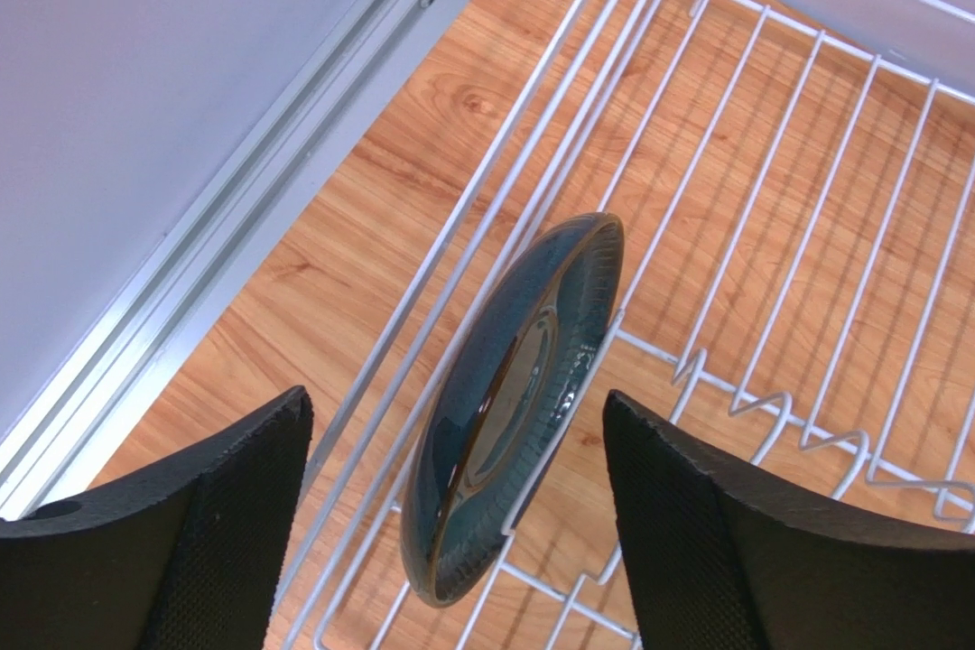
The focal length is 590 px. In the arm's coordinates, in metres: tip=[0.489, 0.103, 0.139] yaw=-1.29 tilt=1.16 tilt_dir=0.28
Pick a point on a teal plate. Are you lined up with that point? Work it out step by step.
Teal plate: at (561, 321)
Where the gripper would land if it went straight down: (455, 405)
Error right in the picture ≈ 0.037 m
Error up in the picture ≈ 0.037 m
Picture right, in the arm's axes = (cos(yaw), sin(yaw)) = (cos(-1.29), sin(-1.29)) = (0.277, -0.961)
Picture up, in the arm's axes = (-sin(yaw), cos(yaw)) = (0.961, 0.277)
Move = error right * picture right + error up * picture up = 0.037 * (0.277, -0.961) + 0.037 * (0.961, 0.277) = (0.046, -0.025) m
Target = tip + move = (0.489, 0.103) + (0.046, -0.025) = (0.535, 0.078) m
Length of the move = sqrt(0.046^2 + (-0.025)^2) = 0.052 m
Lined up (within 0.02 m)? 0.052 >= 0.02, so no
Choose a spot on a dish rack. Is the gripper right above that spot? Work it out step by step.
Dish rack: at (821, 319)
Where the gripper would land if it went straight down: (455, 405)
Error right in the picture ≈ 0.179 m
Error up in the picture ≈ 0.064 m
Picture right, in the arm's axes = (cos(yaw), sin(yaw)) = (cos(-1.29), sin(-1.29)) = (0.277, -0.961)
Picture up, in the arm's axes = (-sin(yaw), cos(yaw)) = (0.961, 0.277)
Move = error right * picture right + error up * picture up = 0.179 * (0.277, -0.961) + 0.064 * (0.961, 0.277) = (0.111, -0.154) m
Target = tip + move = (0.489, 0.103) + (0.111, -0.154) = (0.600, -0.051) m
Length of the move = sqrt(0.111^2 + (-0.154)^2) = 0.190 m
Lined up (within 0.02 m)? 0.190 >= 0.02, so no
